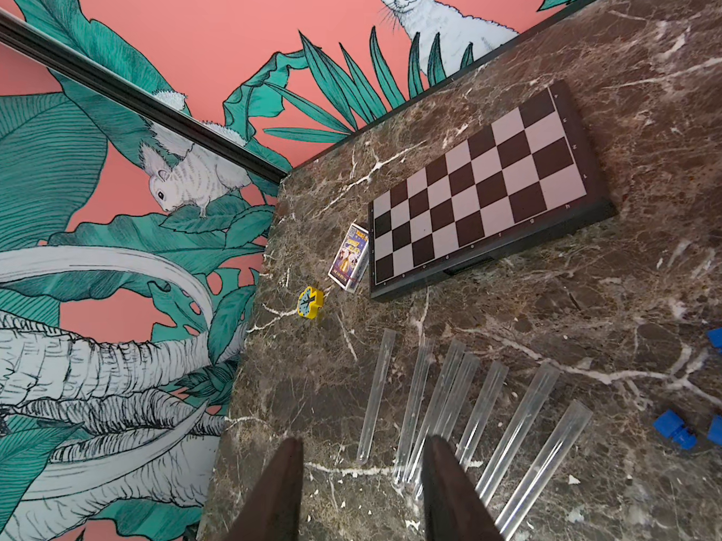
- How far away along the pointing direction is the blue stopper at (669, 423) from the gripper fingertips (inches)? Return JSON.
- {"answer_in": 4.1}
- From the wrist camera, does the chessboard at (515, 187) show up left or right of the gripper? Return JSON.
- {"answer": "right"}
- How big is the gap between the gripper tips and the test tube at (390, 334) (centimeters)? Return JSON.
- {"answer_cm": 37.5}
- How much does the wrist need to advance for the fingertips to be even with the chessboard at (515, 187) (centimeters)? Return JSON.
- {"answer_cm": 29.0}
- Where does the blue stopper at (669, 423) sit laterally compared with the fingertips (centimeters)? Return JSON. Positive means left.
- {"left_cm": -20.9}
